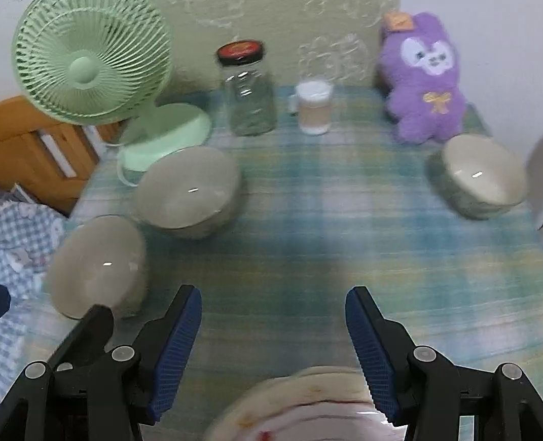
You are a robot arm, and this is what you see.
Of the surface at (504, 217) and the surface at (434, 122), the one in front from the camera's view is the surface at (504, 217).
Looking at the surface at (103, 68) and the surface at (253, 201), what sits nearer the lens is the surface at (103, 68).
The surface at (275, 12) has a depth from the camera of 43.5 cm.
